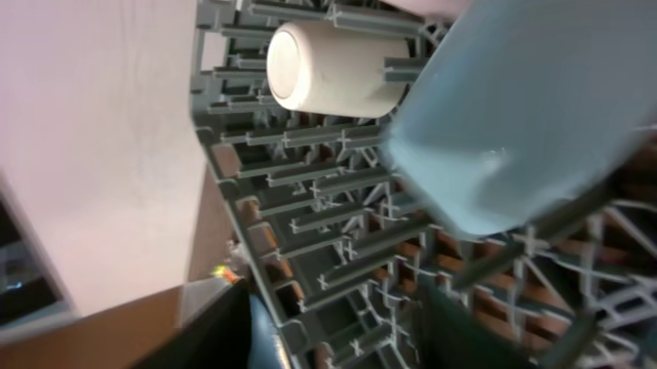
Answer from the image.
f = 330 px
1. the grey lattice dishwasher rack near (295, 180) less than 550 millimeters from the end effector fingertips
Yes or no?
Yes.
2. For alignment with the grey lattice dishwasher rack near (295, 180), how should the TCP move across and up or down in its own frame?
31 millimeters left / 61 millimeters down.
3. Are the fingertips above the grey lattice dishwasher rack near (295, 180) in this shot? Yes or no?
No.
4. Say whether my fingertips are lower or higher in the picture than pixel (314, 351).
Higher.
